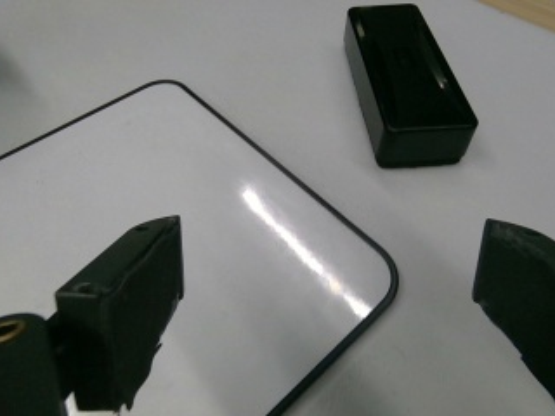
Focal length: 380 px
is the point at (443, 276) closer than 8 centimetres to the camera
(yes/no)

no

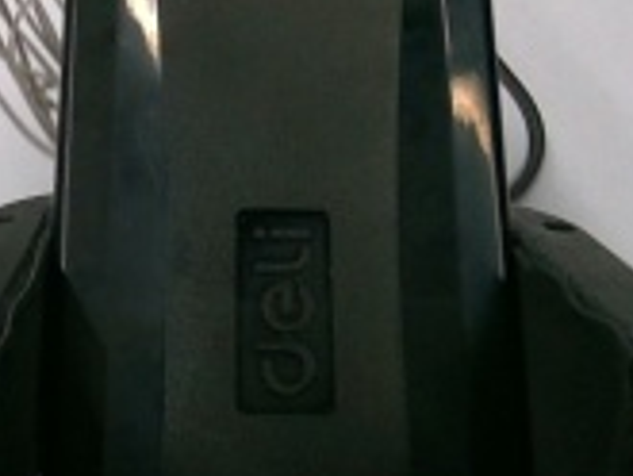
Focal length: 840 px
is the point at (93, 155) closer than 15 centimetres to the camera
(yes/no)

yes

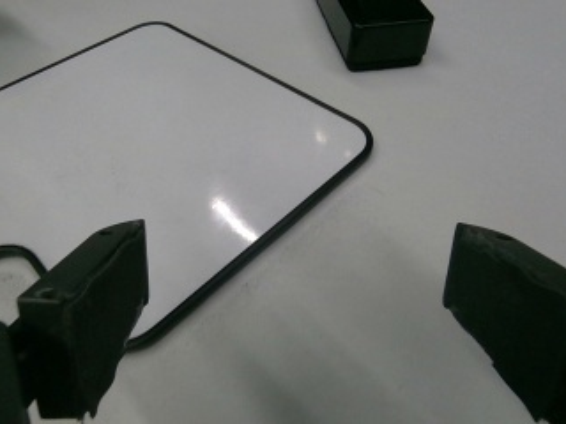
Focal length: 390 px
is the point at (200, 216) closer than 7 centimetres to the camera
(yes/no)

no

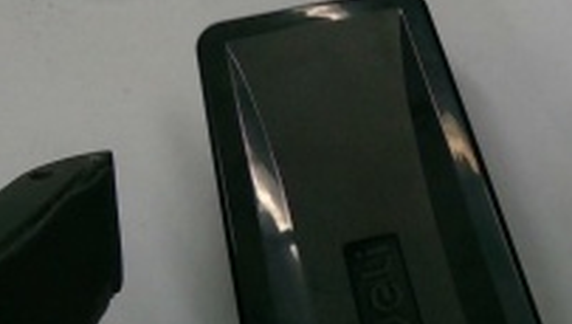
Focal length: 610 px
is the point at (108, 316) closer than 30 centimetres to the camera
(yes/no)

yes

